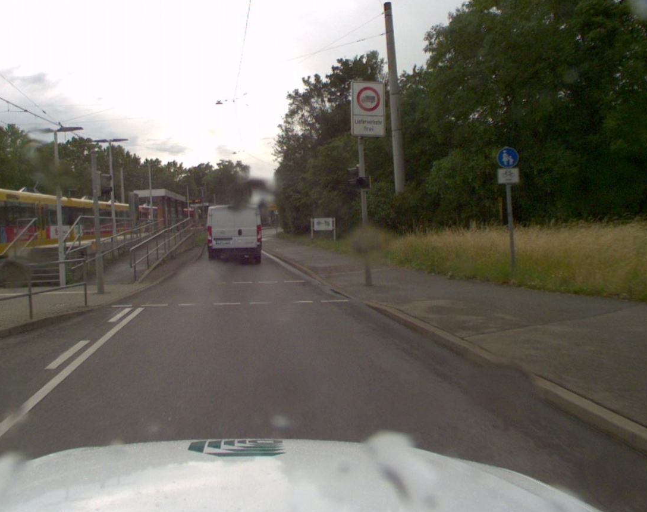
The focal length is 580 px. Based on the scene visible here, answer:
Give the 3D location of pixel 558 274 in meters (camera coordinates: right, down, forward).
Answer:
(4.35, 0.31, 12.03)

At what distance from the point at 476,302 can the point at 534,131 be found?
1742cm

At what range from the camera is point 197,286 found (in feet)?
44.0

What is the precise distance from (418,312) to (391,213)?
807 inches

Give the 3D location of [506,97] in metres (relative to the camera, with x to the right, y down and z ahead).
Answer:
(8.04, -7.16, 27.59)

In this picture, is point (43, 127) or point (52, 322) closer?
point (52, 322)

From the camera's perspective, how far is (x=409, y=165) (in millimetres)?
31067

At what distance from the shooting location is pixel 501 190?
26.8 m

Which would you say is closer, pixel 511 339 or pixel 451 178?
pixel 511 339

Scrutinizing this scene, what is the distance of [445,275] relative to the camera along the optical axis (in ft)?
45.5

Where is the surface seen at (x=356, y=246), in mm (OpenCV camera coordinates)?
(1131, -414, 24250)

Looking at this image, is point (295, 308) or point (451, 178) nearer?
point (295, 308)

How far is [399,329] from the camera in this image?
815 cm

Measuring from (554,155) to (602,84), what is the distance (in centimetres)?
327

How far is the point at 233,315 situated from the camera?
914 centimetres

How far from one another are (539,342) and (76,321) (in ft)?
20.9

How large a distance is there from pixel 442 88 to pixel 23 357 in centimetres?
2354

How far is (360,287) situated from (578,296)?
4161 millimetres

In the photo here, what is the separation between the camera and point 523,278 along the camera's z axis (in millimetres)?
12381

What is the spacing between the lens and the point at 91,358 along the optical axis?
6254 mm

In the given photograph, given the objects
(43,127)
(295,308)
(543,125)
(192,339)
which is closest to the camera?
(192,339)

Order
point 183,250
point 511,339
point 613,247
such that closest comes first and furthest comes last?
1. point 511,339
2. point 613,247
3. point 183,250

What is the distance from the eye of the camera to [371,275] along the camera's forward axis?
1428cm
